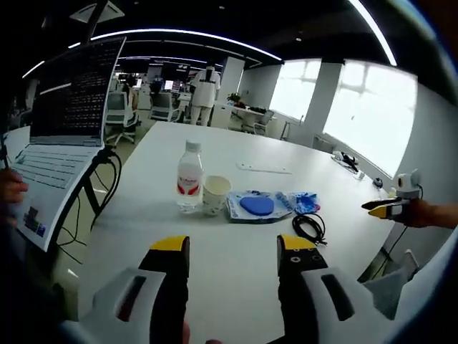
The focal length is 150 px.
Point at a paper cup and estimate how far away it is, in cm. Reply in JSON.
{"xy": [217, 186], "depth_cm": 37.4}
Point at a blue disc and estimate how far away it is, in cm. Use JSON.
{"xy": [256, 206], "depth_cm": 41.9}
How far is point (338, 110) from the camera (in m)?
2.268
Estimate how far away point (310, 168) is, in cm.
87.9
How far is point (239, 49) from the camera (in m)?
3.942
